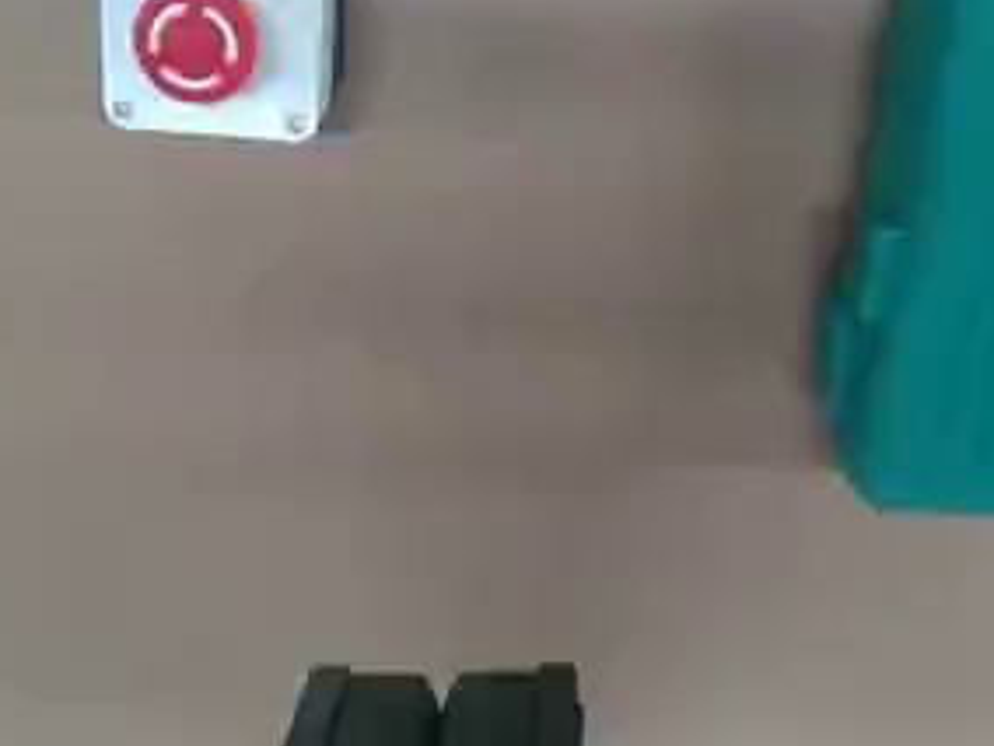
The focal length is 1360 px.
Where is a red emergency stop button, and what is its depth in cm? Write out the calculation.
Pixel: (194, 33)
Endpoints: (134, 42), (257, 42)
Span in the image = 257 - 134 = 123 px
Physical span ≈ 3.8 cm
Depth = focal length · physical span / span in the image = 1360 · 3.8 / 123 = 42.0 cm
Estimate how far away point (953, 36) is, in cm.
44.0
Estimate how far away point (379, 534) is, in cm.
59.3
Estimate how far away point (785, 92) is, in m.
0.516
